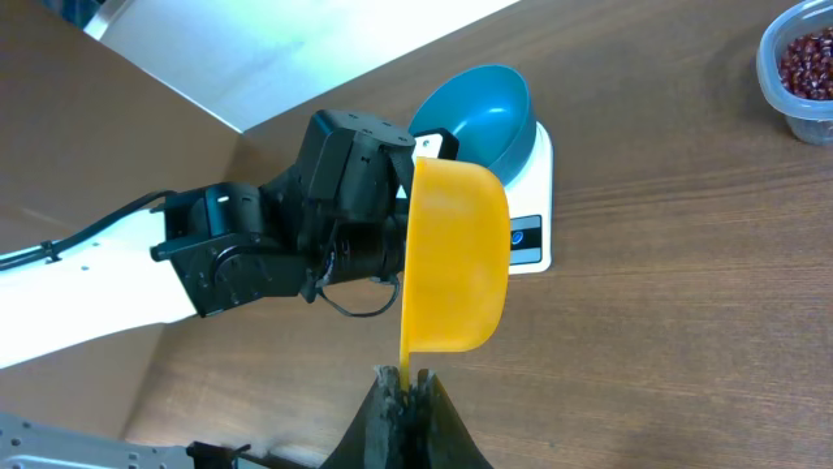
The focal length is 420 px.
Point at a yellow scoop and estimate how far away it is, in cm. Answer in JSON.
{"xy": [458, 215], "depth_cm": 10.4}
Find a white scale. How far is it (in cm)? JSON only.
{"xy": [530, 186], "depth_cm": 49.2}
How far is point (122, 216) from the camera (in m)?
0.27
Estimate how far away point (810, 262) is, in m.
0.33
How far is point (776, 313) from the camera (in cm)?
32.9
